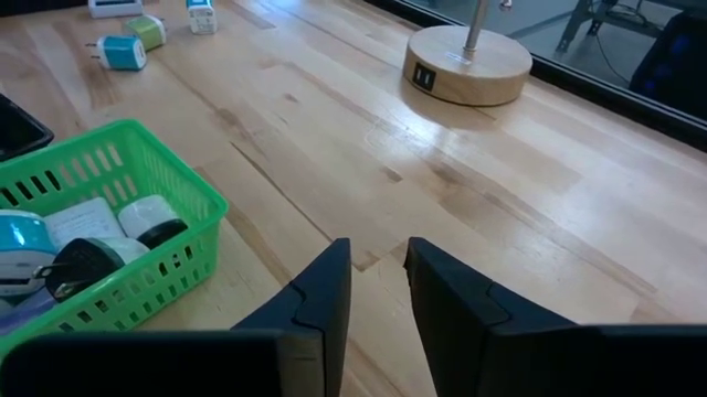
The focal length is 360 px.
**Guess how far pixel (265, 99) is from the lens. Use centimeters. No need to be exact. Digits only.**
36

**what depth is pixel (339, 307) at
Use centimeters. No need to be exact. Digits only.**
7

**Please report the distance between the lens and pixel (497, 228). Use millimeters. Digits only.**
262

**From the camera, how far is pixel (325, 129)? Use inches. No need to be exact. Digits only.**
13

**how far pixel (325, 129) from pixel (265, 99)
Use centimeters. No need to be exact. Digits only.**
8

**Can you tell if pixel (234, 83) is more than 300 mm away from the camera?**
Yes

